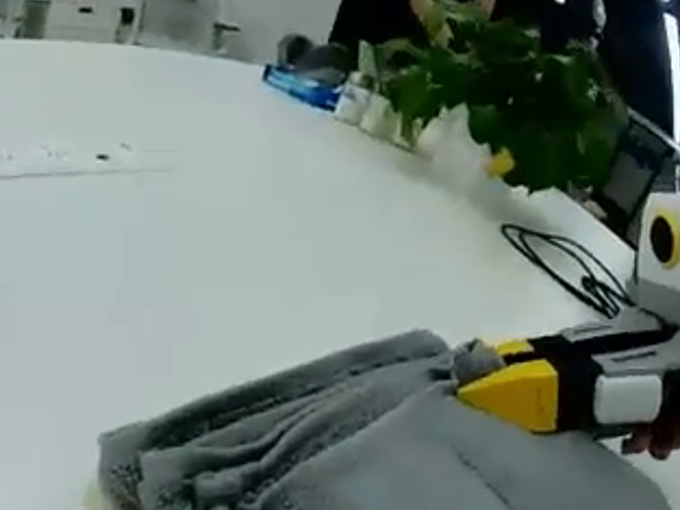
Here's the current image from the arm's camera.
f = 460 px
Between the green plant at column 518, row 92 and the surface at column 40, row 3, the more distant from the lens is the surface at column 40, row 3.
